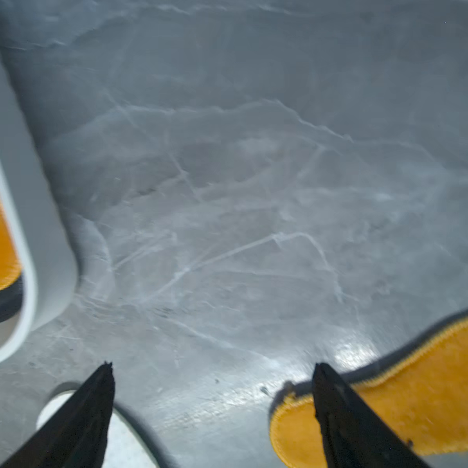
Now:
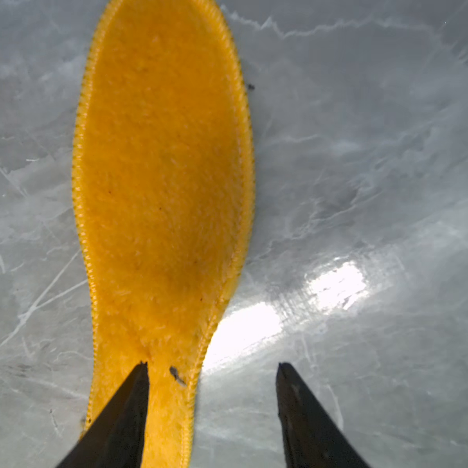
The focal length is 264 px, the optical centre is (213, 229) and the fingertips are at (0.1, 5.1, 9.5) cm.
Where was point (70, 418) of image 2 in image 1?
[188, 352]
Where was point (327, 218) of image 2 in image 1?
[372, 233]
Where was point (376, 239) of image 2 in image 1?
[401, 248]
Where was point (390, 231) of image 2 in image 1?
[409, 244]
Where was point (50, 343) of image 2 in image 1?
[190, 294]
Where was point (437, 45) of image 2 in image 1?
[428, 157]
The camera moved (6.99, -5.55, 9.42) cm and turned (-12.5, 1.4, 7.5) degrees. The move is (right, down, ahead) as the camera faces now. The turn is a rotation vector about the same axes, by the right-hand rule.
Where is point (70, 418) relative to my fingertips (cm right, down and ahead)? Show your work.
Match in image 1: (188, 352)
Lens distortion: small
Corrected for the turn = (188, 352) rotated by (12.5, -1.4, -7.5) degrees = (195, 290)
Shift in y = 290 - 418 = -128 px
Pixels from centre = 290 - 229 = 61 px
Depth = (focal length * move down - pixels from centre * move ahead) / shift = (264 * (-5.55) - 61 * 9.42) / (-128) = (-1465.2 - 574.62) / (-128) = -2039.82 / (-128) = 15.9 cm
Right of the camera: about -8.6 cm
Down from the camera: about 10.7 cm
From the fingertips = (right, down, depth) - fingertips = (-8.6, 10.7, 15.9) - (0.1, 5.1, 9.5) = (-8.7, 5.6, 6.4) cm
Between the fingers? no
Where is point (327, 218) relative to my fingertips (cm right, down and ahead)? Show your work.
Match in image 1: (372, 233)
Lens distortion: small
Corrected for the turn = (372, 233) rotated by (12.5, -1.4, -7.5) degrees = (363, 154)
Shift in y = 154 - 218 = -64 px
Pixels from centre = 154 - 229 = -75 px
Depth = (focal length * move down - pixels from centre * move ahead) / shift = (264 * (-5.55) - (-75) * 9.42) / (-64) = (-1465.2 - (-706.5)) / (-64) = -758.7 / (-64) = 11.9 cm
Right of the camera = (x - centre x) * depth / focal length = (327 - 213) * 11.9 / 264 = 5.1 cm
Down from the camera = (y - centre y) * depth / focal length = (218 - 229) * 11.9 / 264 = -0.5 cm
From the fingertips = (right, down, depth) - fingertips = (5.1, -0.5, 11.9) - (0.1, 5.1, 9.5) = (5.0, -5.6, 2.4) cm
Between the fingers? no
